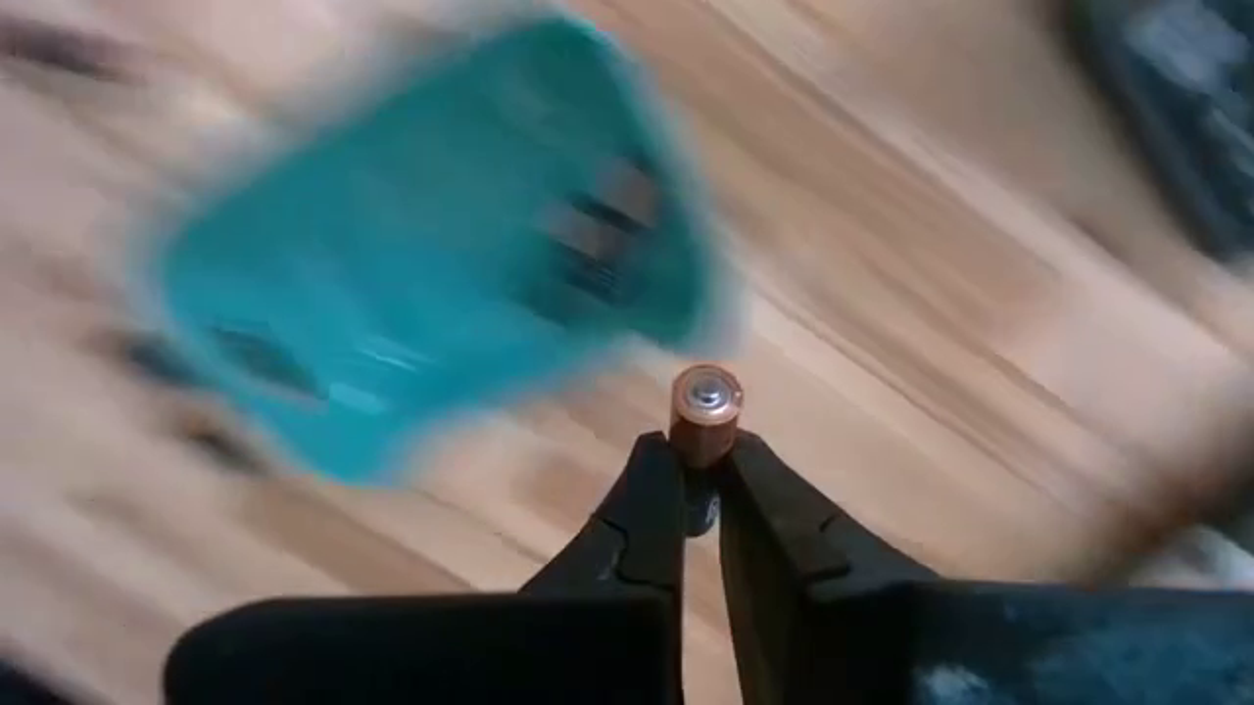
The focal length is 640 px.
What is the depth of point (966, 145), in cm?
20.1
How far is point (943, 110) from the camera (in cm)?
19.9
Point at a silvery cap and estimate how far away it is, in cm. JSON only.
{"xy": [708, 400], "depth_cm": 8.9}
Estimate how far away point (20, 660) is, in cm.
35.7
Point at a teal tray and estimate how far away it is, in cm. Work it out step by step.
Position in the image: (434, 234)
Endpoints: (365, 103), (487, 406)
Apparent span = sqrt((487 - 365)^2 + (406 - 103)^2) = 327 px
Real span ≈ 11.9 cm
Depth = focal length * real span / apparent span = 640 * 11.9 / 327 = 23.3 cm
